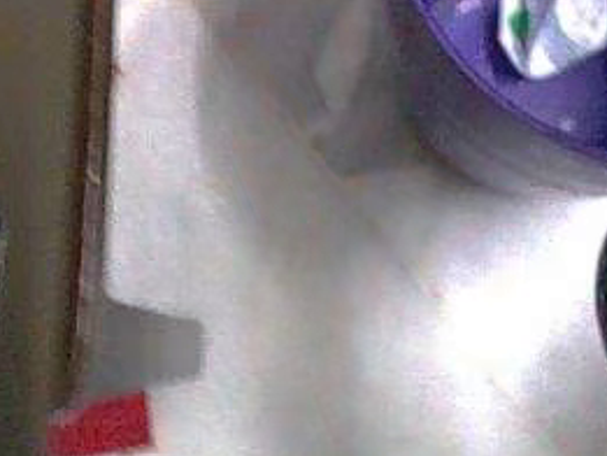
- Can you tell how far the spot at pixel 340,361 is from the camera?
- 652 mm from the camera.
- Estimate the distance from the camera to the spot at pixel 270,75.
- Close to 677 mm.
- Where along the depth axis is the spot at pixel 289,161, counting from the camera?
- The depth is 669 mm.
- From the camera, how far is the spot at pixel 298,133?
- About 672 mm from the camera.
